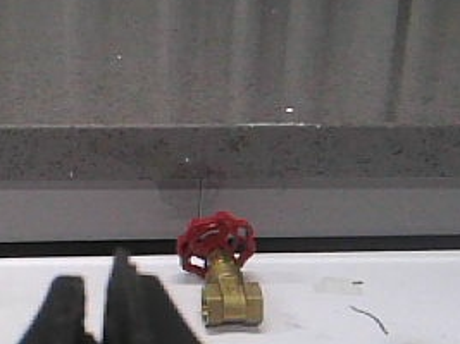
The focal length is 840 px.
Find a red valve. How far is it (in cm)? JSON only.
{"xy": [230, 233], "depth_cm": 53.7}
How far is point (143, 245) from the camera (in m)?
0.597
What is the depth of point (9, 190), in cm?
57.4
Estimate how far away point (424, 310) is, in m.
0.525
